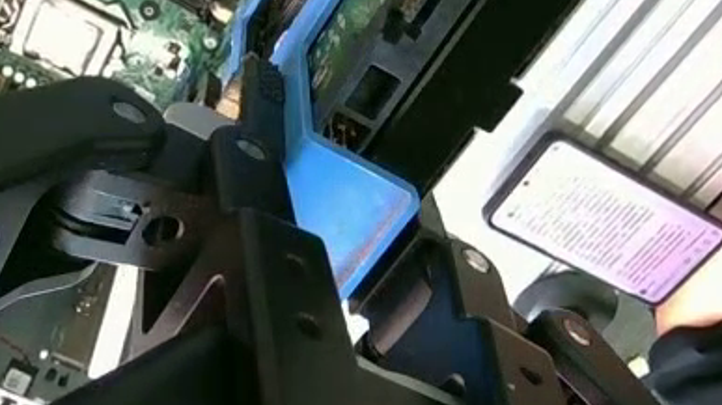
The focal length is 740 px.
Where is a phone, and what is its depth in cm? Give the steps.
Pixel: (581, 209)
Edge pixels: (581, 269), (633, 174)
Size in pixels = √((633 − 581)² + (269 − 174)²) = 108 px
True size ≈ 7.7 cm
Depth = focal length × true size / size in pixels = 740 × 7.7 / 108 = 52.8 cm
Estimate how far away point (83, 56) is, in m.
0.428
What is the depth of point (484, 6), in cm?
12.1
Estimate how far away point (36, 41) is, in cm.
42.2
